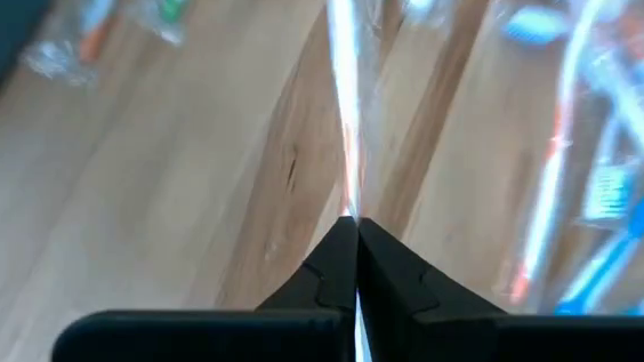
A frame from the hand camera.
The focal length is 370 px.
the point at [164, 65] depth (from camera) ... 18 cm
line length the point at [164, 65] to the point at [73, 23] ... 4 cm
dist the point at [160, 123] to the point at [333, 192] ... 9 cm
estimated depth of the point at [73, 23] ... 17 cm
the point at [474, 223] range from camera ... 20 cm
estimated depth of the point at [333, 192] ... 19 cm
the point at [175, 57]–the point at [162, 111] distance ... 3 cm
